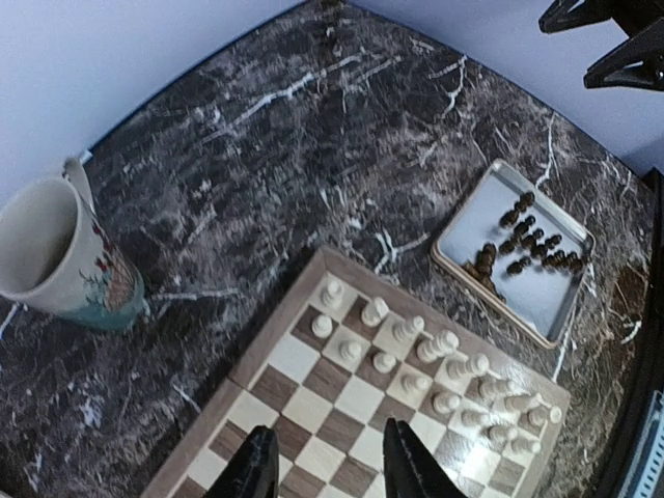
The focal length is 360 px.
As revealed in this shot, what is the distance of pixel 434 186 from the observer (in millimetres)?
383

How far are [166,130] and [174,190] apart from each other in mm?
98

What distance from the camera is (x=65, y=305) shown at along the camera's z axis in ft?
0.662

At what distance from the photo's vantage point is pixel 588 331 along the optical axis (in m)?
0.319

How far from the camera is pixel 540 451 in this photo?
24.4 cm

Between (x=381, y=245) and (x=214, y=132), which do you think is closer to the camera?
(x=381, y=245)

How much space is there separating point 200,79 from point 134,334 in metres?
0.350

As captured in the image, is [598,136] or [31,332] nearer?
[31,332]

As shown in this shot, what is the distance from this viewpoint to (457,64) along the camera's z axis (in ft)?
1.611

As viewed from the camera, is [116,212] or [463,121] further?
[463,121]

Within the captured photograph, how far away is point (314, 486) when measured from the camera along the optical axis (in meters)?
0.232

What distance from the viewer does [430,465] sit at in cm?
6.7

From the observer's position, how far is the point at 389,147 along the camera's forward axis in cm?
40.3

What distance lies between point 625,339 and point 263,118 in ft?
1.722

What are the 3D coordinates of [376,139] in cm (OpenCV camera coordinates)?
(6.3, -13.1, 40.6)

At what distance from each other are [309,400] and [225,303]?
118 mm

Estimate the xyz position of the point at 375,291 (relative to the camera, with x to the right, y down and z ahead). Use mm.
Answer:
(45, 35, 303)
